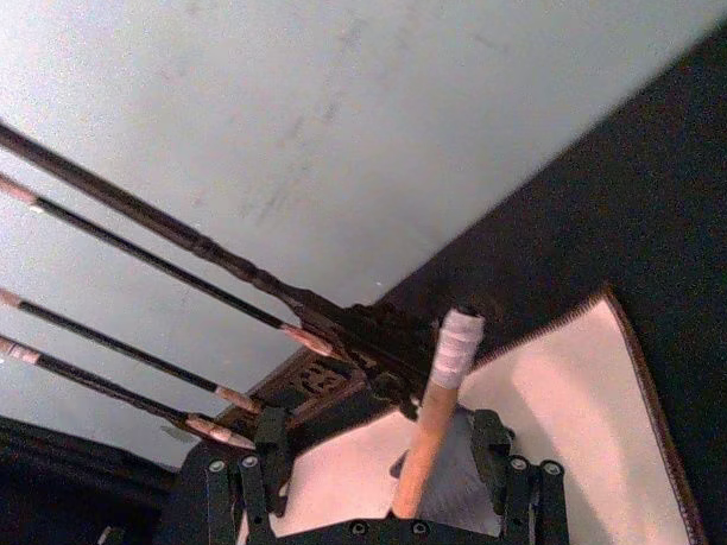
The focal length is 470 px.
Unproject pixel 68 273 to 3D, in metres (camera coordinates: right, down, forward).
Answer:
(-0.368, 0.001, 0.575)

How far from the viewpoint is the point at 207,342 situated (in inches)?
25.80

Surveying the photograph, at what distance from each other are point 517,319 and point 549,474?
0.202 metres

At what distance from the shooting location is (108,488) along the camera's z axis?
3.221 feet

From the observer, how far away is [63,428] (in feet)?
3.167

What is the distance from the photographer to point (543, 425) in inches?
10.38

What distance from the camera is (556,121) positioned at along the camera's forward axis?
1.191ft

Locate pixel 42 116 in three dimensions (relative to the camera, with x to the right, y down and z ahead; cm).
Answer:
(-28.6, -13.9, 41.1)

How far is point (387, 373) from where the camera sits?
31.1cm

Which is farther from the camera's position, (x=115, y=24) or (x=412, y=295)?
(x=412, y=295)

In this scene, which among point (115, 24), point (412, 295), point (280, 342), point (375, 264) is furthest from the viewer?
point (280, 342)

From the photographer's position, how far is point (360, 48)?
0.339 meters

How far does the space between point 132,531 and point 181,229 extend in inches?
39.97

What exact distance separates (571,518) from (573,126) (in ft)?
0.911

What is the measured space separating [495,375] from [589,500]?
102 mm

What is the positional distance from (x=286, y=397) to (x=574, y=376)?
237 mm

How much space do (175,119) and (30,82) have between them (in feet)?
0.399

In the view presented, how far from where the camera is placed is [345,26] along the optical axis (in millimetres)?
329

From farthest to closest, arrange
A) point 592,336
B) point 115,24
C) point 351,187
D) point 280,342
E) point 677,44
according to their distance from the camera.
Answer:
1. point 280,342
2. point 351,187
3. point 115,24
4. point 677,44
5. point 592,336

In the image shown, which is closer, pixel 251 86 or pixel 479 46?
pixel 479 46

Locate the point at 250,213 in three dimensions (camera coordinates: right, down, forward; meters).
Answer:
(-0.114, -0.060, 0.468)

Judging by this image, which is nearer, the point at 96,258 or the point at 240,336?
the point at 96,258

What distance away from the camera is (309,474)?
46.7 cm
